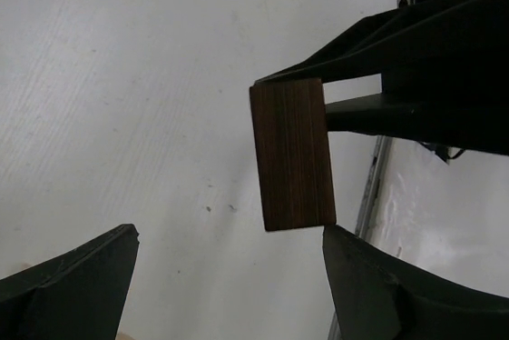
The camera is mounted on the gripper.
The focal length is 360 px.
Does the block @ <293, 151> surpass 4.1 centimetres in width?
No
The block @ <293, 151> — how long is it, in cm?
6.0
